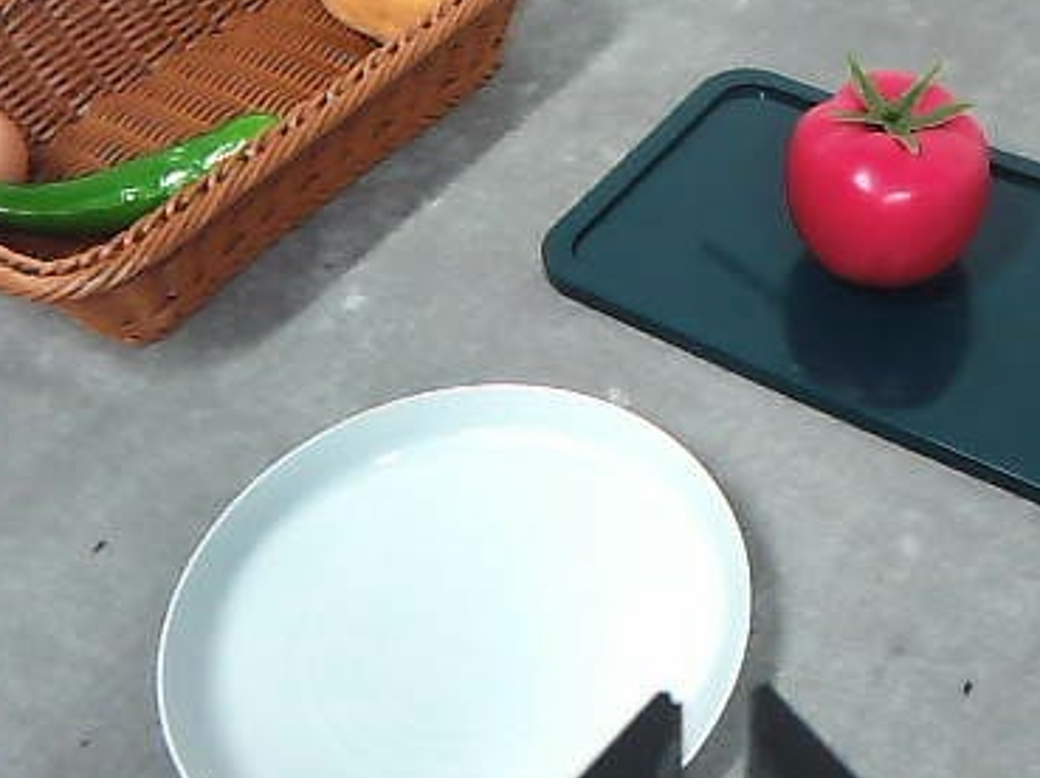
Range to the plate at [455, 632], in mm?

I'd say 411 millimeters.

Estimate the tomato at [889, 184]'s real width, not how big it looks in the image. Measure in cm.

It's about 7.5 centimeters across.

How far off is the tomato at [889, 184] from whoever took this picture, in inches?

Its depth is about 17.9 inches.

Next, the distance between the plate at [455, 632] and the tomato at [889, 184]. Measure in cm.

About 21.7 centimeters, straight-line.

